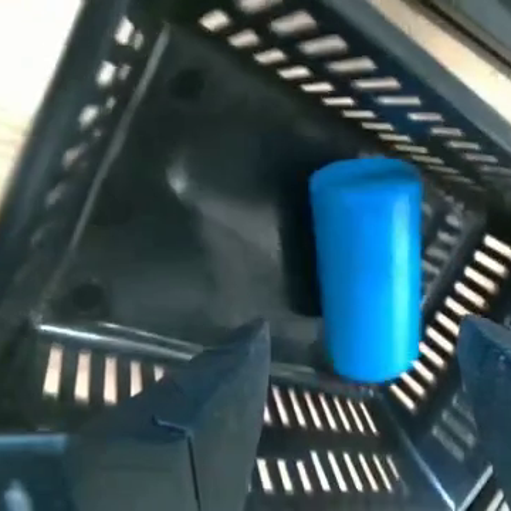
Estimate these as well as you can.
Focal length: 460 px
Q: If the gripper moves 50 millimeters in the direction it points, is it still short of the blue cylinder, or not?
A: no
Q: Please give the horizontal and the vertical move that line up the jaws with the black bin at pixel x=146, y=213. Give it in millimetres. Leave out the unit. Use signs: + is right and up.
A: -58, +23
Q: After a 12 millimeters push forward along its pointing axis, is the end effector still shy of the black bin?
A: yes
